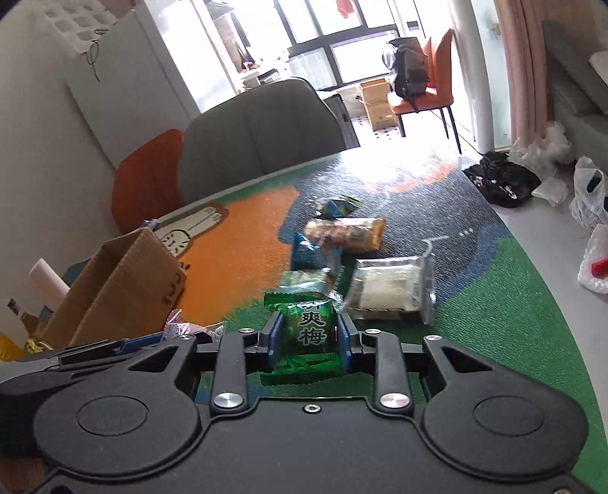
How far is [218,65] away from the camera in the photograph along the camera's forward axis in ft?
3.472

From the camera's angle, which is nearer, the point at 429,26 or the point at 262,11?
the point at 429,26

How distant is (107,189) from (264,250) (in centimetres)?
106.8

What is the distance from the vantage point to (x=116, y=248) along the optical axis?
1.228ft

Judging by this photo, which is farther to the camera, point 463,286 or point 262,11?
point 262,11

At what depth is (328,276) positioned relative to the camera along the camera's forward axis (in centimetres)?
27.1

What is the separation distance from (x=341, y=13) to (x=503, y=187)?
188.9 cm

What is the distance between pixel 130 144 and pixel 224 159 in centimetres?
58.3

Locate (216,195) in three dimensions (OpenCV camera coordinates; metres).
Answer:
(-0.204, -0.124, 0.582)

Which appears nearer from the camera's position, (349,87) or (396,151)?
(396,151)

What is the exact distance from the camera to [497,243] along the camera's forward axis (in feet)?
0.792

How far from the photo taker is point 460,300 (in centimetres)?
21.9

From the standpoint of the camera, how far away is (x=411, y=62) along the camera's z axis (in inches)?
54.40

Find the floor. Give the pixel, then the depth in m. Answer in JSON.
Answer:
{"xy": [552, 229], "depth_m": 0.998}

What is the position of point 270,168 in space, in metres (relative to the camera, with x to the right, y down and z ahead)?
(-0.109, -0.225, 0.734)

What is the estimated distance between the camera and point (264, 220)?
428 mm

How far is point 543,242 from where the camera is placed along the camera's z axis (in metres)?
0.985

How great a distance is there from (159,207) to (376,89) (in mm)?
2035

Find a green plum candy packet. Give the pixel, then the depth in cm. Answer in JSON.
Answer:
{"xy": [310, 333], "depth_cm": 12.7}
